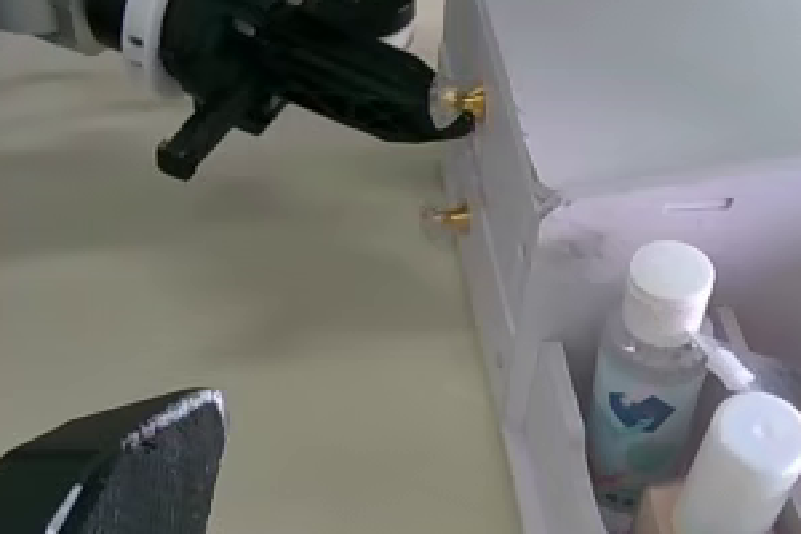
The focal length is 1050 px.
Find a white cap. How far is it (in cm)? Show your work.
Pixel: (754, 455)
Edge pixels: (696, 457), (784, 501)
Size in pixels = √((784 - 696)² + (501 - 457)²) = 98 px
Physical size ≈ 2.3 cm
Depth = focal length · physical size / size in pixels = 1050 · 2.3 / 98 = 24.6 cm
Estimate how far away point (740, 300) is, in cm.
33.0
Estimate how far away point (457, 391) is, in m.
0.385
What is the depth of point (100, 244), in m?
0.407
